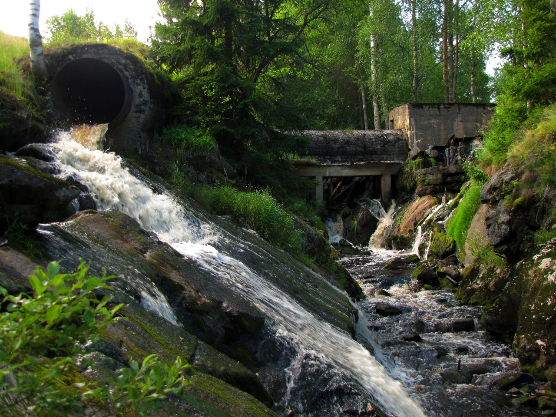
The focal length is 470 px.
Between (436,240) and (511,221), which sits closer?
(511,221)

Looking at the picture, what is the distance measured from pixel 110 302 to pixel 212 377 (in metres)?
0.89

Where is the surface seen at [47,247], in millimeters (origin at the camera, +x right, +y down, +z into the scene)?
(-1870, 318, 3801)

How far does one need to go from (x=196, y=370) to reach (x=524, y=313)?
5.66 m

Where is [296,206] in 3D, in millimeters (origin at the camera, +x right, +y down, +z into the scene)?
(570, -74, 14477)

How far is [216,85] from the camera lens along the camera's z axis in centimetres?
1162

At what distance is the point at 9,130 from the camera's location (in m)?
8.03

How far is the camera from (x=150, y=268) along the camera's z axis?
4.39 meters

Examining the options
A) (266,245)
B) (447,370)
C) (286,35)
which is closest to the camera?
(447,370)

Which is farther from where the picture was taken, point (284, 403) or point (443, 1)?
point (443, 1)

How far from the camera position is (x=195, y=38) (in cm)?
1244

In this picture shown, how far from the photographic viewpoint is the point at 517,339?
6.98m

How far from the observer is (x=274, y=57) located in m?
13.9

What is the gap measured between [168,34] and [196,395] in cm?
1149

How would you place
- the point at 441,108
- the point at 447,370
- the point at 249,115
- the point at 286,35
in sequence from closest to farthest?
the point at 447,370 < the point at 249,115 < the point at 286,35 < the point at 441,108

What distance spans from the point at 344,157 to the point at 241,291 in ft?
50.9

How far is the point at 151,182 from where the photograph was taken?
7.82m

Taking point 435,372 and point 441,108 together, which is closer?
point 435,372

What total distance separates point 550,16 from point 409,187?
30.7 feet

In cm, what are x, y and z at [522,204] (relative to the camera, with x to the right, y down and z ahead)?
(465, -8, 892)

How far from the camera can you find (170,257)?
496 cm

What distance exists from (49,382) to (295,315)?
3750 millimetres

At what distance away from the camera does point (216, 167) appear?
36.0 feet
